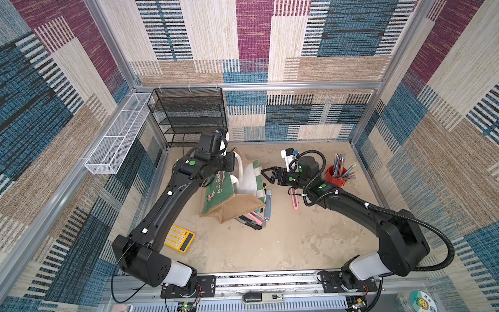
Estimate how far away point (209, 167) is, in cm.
54.2
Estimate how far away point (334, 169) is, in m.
0.960
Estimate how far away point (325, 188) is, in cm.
63.8
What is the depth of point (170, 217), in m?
0.449
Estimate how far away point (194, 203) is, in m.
0.870
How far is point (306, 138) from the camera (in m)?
1.264
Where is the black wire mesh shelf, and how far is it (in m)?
(179, 118), 1.124 m
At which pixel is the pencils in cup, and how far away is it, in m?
(339, 159), 0.948 m
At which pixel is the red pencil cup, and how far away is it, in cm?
(329, 174), 93.5 cm
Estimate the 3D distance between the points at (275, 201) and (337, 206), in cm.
42.2
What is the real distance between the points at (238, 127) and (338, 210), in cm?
77.6
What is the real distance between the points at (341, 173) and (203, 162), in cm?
72.3
